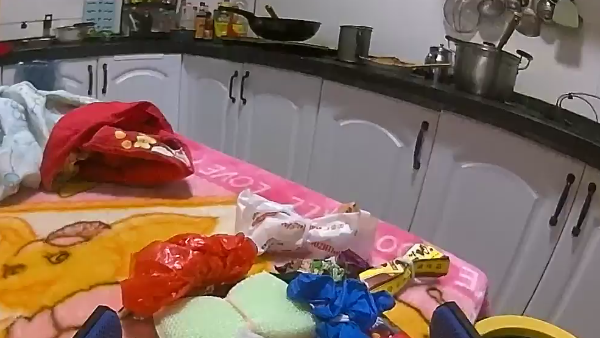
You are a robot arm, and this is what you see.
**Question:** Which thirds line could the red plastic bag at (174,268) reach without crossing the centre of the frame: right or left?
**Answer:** Left.

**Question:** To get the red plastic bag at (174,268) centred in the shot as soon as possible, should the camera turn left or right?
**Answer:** Left.

